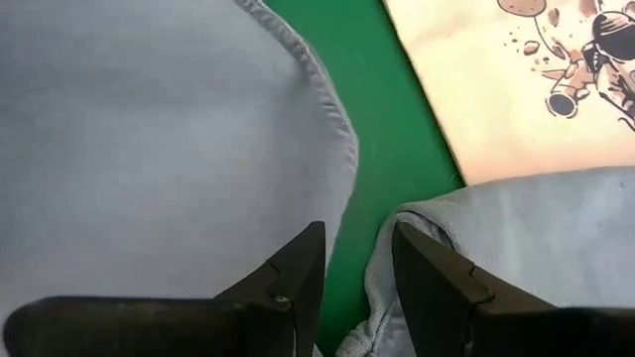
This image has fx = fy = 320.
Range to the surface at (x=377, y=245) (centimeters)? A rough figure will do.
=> 17cm.
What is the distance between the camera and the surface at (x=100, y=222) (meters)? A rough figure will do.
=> Maybe 0.17m.
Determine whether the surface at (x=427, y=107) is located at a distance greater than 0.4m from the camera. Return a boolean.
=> False
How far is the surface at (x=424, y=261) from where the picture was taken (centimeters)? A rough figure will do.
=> The surface at (x=424, y=261) sits about 8cm away.
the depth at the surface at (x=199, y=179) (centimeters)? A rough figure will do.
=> Depth: 18cm.
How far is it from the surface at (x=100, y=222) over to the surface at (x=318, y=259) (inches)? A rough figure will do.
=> Around 6in.
